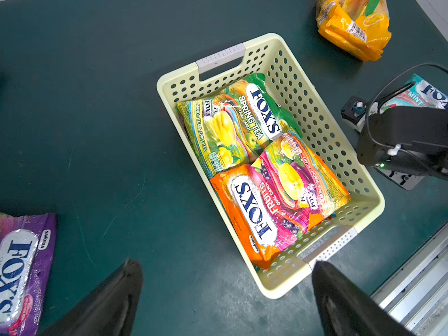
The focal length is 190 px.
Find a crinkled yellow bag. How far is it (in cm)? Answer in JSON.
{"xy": [352, 21], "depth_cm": 36.1}
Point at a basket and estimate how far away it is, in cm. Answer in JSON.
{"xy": [268, 58], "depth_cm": 32.7}
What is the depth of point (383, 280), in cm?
32.2
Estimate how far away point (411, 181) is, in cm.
37.0
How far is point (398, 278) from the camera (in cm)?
32.5
